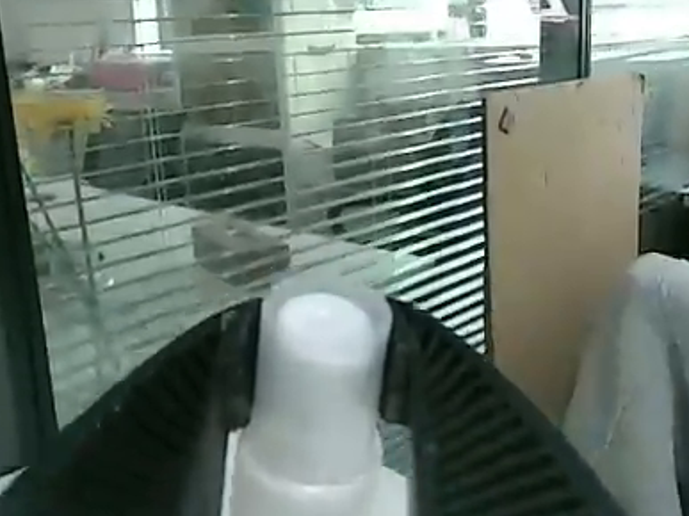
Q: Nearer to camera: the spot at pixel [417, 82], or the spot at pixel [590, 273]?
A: spot at pixel [417, 82]
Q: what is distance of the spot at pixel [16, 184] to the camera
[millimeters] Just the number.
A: 689
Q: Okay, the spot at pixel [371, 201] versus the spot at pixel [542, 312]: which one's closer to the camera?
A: spot at pixel [371, 201]
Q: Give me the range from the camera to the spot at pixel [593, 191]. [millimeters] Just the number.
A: 1319
